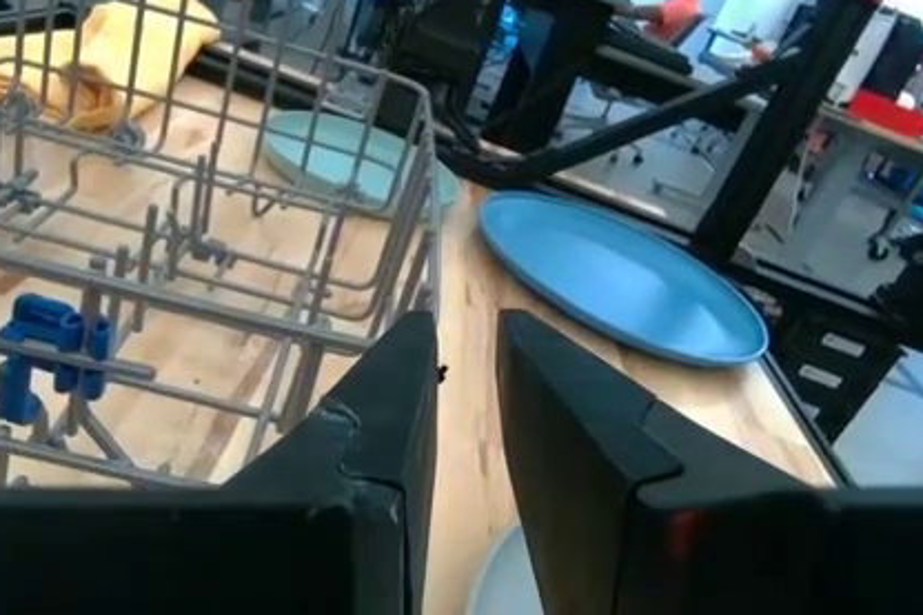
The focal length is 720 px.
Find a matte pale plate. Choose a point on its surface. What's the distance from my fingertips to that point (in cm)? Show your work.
Where the fingertips would meet: pixel (470, 348), depth: about 11.0 cm
Matte pale plate: pixel (626, 283), depth: about 65.2 cm
Forward = object depth - fingertip depth = 65.2 - 11.0 = 54.2 cm
Right of the fingertips: about 19.2 cm
Down from the fingertips: about 3.6 cm
Total distance = sqrt(forward^2 + right^2 + down^2) = sqrt(54.2^2 + 19.2^2 + 3.6^2) = 57.6 cm
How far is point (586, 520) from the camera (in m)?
0.070
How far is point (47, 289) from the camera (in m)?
0.368
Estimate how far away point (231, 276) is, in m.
0.443
